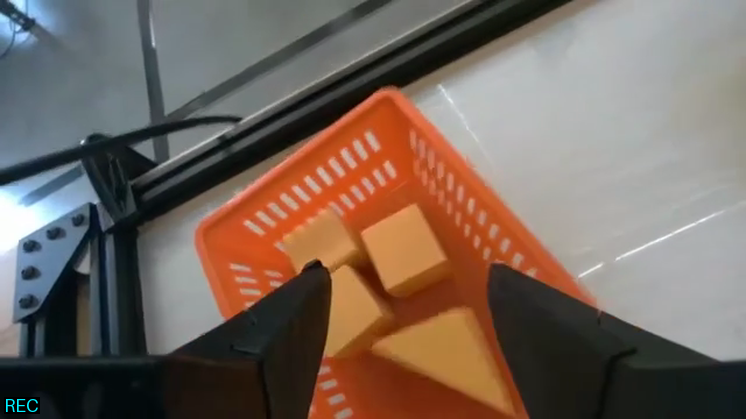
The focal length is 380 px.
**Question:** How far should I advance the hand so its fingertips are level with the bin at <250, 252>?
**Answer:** 7.3 cm

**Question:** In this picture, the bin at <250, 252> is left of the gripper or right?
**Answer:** left

